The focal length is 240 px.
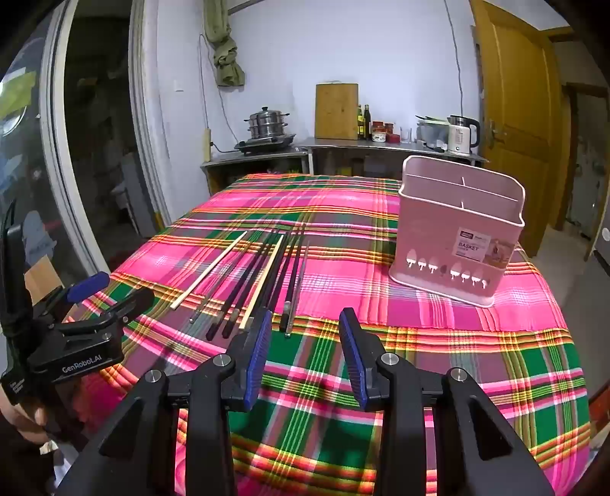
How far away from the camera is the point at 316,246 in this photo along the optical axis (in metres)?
0.353

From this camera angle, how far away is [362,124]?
1.426m

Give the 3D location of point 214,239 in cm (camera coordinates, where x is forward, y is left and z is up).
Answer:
(40.7, 16.1, 3.0)

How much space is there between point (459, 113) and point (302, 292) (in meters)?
1.837

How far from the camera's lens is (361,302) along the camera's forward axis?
9.69 inches

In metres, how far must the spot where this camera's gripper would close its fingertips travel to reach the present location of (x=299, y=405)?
0.085

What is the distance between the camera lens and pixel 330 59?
1244 millimetres

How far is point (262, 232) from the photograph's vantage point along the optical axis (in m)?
0.406

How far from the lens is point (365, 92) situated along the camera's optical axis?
1.330m

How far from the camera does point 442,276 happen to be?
0.770 feet

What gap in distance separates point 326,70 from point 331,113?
36.3 cm

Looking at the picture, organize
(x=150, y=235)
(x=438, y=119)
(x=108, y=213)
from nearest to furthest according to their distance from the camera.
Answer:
(x=438, y=119) < (x=150, y=235) < (x=108, y=213)

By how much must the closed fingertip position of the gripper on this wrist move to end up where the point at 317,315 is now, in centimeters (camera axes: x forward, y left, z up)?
(10.9, -1.4, -2.5)

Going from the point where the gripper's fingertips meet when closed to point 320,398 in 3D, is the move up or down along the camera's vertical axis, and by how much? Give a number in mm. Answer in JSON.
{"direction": "down", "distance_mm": 76}

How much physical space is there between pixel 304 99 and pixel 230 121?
638mm

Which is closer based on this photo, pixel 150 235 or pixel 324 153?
pixel 324 153

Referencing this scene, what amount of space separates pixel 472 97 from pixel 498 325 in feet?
6.096

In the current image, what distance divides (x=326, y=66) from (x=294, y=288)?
5.689ft

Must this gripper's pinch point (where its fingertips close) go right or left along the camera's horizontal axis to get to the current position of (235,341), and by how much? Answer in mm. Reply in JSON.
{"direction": "left", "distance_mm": 28}

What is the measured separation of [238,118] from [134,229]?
1.693m

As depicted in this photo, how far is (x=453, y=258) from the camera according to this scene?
0.216 metres

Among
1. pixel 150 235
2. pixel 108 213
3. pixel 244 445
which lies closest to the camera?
pixel 244 445

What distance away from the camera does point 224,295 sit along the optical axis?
278 mm

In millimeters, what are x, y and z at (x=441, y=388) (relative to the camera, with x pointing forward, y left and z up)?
(62, -48, -46)

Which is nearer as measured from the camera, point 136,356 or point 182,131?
point 136,356

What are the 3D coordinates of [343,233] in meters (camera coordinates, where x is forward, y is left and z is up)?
(0.377, -0.066, 0.036)

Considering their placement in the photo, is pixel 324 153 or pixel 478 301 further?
pixel 324 153
